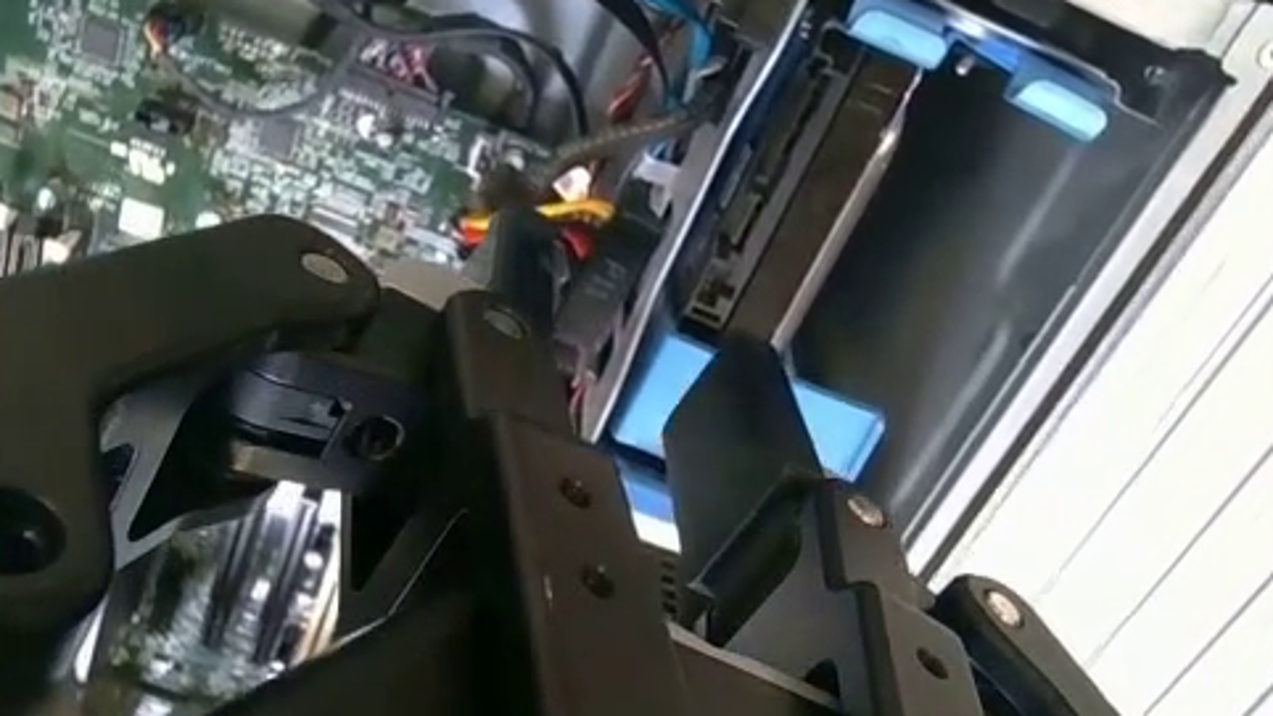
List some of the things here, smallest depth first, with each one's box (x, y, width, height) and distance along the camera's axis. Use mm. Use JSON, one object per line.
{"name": "black cable", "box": [536, 103, 172, 82], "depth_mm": 208}
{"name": "black cable", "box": [491, 48, 50, 81], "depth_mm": 315}

